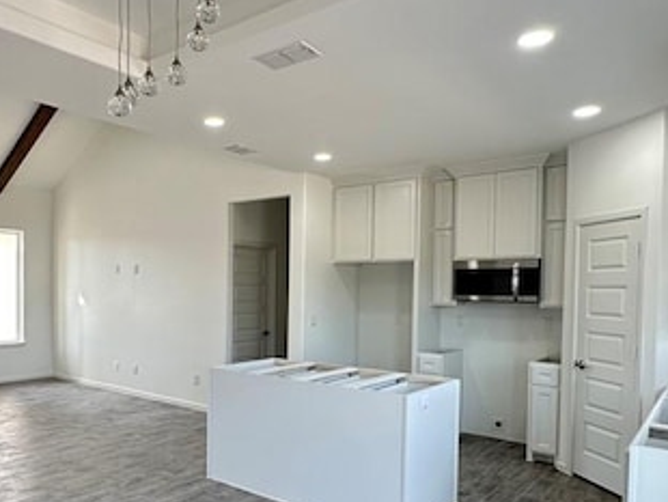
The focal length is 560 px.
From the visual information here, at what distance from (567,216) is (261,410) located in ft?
10.3

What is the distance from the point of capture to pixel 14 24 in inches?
108

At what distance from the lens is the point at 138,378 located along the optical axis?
735 cm

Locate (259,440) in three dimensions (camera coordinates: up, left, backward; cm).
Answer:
(-143, 58, -404)

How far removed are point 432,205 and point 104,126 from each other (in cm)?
483

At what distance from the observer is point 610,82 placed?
12.9ft

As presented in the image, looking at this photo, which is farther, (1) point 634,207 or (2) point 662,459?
(1) point 634,207

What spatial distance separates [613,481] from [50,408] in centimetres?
589

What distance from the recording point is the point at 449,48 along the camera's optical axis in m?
3.23

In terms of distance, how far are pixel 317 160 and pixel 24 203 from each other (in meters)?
5.34

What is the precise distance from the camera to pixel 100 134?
797 cm

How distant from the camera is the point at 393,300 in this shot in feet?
22.7

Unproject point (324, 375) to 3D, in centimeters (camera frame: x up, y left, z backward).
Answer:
(-97, 11, -428)

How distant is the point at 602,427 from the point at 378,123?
2958mm

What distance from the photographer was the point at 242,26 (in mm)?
3006

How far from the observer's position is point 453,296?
616cm

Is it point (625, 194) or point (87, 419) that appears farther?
point (87, 419)

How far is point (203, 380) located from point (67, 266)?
344 centimetres

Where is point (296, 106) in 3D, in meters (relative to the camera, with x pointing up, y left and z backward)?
(0.99, 0.32, -4.09)

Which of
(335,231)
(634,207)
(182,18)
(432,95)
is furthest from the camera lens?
(335,231)

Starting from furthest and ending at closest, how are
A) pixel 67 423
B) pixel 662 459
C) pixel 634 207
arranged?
pixel 67 423, pixel 634 207, pixel 662 459

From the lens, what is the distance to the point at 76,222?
8308mm

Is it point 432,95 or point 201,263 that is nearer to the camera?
point 432,95
